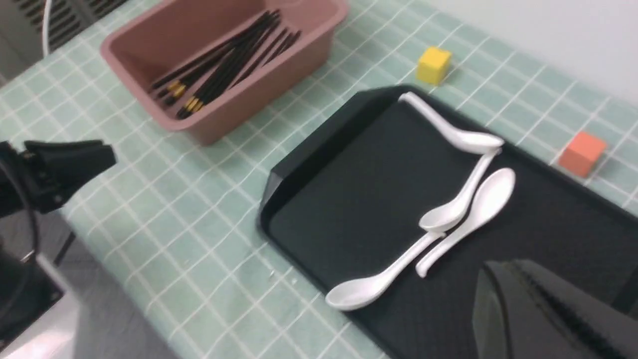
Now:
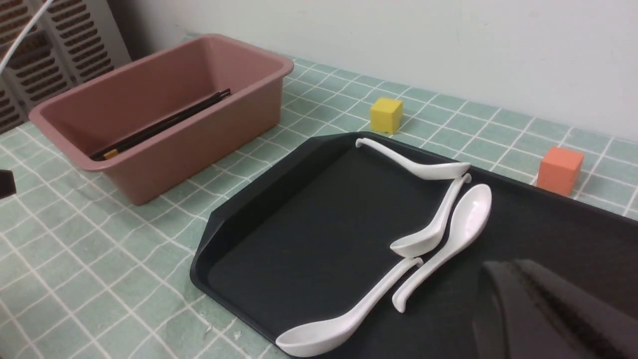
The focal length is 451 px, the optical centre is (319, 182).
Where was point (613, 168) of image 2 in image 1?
[632, 151]
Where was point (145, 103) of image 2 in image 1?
[198, 30]
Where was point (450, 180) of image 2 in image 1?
[480, 155]
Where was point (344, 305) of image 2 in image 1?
[378, 265]
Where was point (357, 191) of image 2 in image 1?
[396, 154]
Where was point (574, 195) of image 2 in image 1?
[588, 178]
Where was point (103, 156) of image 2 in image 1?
[165, 87]
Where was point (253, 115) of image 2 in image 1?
[304, 59]
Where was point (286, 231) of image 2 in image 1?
[333, 189]
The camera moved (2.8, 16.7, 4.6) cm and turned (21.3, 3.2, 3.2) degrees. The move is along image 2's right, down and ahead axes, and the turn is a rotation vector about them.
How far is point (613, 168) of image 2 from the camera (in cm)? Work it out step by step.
Same point in image 1: (632, 151)
Lens distortion: small
Without the rotation = (632, 151) rotated by (-21.3, -3.2, -3.2) degrees = (609, 304)
Parallax in y = 304 − 168 = 136 px
Pixels from centre = 304 − 182 = 122 px
Depth = (focal length × move down − pixels from centre × move ahead) / parallax = (451 × 16.7 − 122 × 4.6) / 136 = (7531.7 − 561.2) / 136 = 6970.5 / 136 = 51.3 cm
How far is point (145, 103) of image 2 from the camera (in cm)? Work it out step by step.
Same point in image 1: (198, 30)
Lens distortion: small
Without the rotation = (198, 30) rotated by (-21.3, -3.2, -3.2) degrees = (174, 209)
Parallax in y = 209 − 103 = 106 px
Pixels from centre = 209 − 182 = 27 px
Depth = (focal length × move down − pixels from centre × move ahead) / parallax = (451 × 16.7 − 27 × 4.6) / 106 = (7531.7 − 124.2) / 106 = 7407.5 / 106 = 69.9 cm
